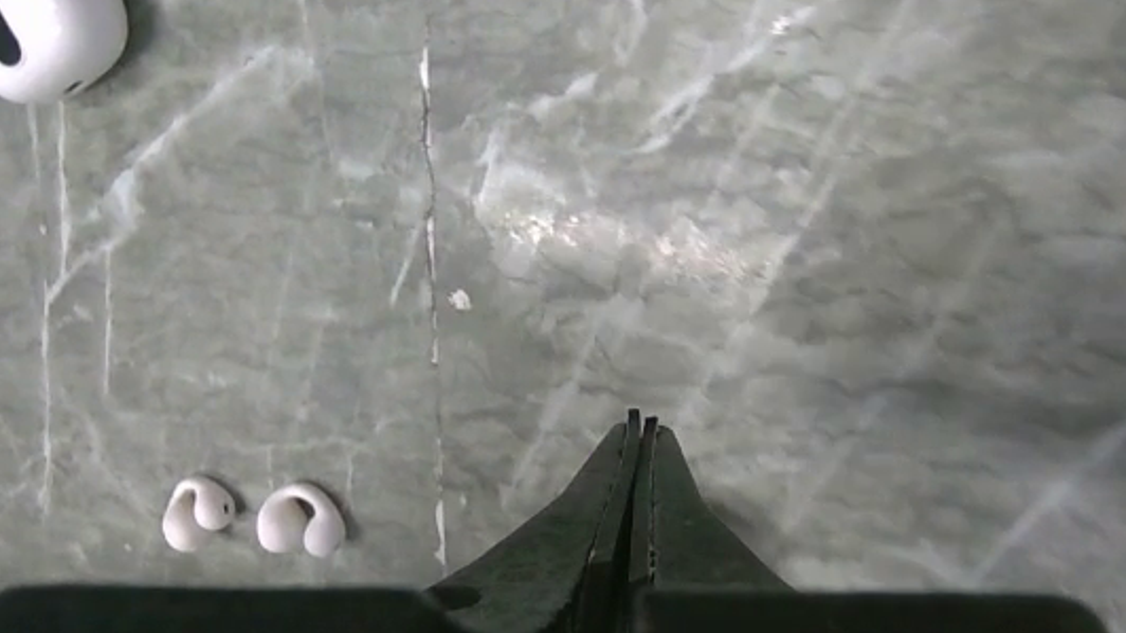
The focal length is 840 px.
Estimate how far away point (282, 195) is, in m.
0.225
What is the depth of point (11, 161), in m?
0.265
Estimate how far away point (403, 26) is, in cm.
19.2
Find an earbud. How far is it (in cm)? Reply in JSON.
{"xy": [301, 515], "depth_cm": 26.1}
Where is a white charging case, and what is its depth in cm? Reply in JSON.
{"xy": [51, 7], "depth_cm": 20.5}
